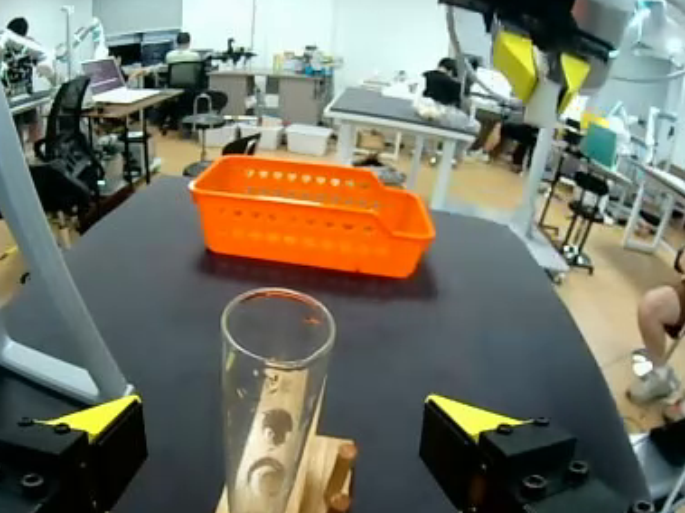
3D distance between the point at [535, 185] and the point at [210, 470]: 247 centimeters.
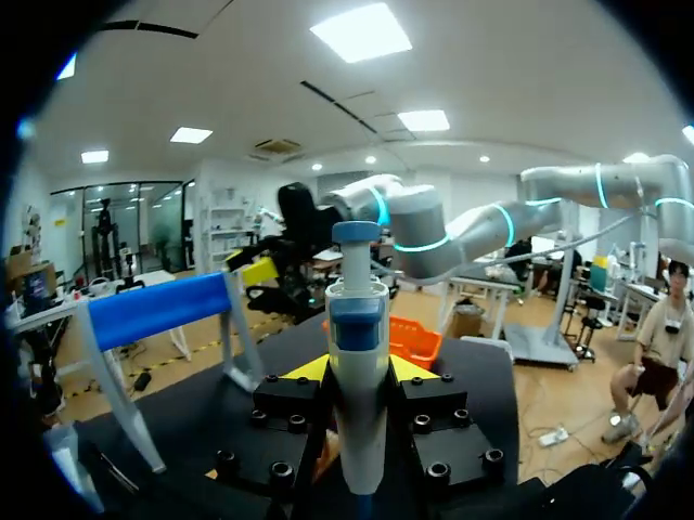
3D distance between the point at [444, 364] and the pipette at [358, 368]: 56 centimeters.
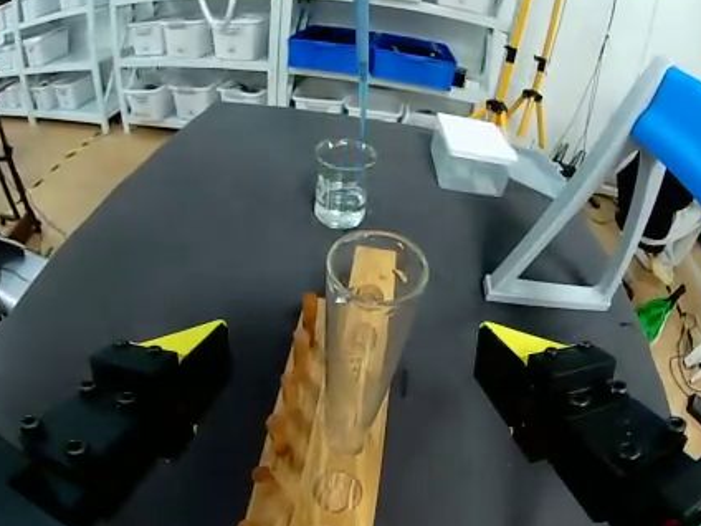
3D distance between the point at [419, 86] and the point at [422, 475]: 168 centimeters.
